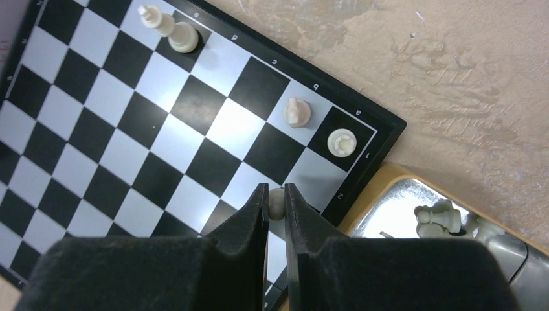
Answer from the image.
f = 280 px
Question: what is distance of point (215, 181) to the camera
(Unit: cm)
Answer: 20 cm

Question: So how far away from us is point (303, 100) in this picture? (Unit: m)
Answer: 0.18 m

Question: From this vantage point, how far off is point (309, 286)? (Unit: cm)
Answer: 5 cm

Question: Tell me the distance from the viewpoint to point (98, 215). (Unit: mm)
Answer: 217 mm

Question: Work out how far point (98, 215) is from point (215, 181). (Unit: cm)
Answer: 10 cm

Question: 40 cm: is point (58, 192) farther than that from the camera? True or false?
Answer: false

